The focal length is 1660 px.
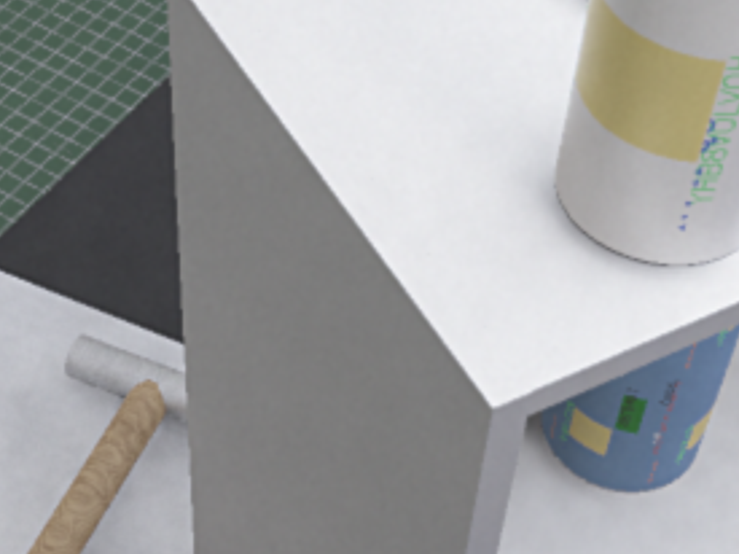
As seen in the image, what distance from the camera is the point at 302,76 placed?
45.7cm

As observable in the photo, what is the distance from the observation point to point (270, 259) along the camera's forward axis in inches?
19.54

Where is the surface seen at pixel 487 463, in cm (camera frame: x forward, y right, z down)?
(40.7, 2.8, 4.5)

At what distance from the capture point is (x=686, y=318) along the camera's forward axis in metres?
0.409

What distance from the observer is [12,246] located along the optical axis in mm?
1054

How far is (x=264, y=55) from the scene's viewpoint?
18.15 inches

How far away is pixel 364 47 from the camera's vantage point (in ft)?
1.529

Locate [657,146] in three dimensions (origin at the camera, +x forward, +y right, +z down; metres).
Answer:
(0.385, 0.065, -0.030)

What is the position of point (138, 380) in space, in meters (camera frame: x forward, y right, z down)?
(0.959, -0.134, 0.060)

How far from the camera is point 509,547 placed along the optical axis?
550 millimetres

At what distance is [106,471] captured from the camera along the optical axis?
91.8 centimetres

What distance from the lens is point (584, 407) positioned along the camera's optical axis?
538 millimetres
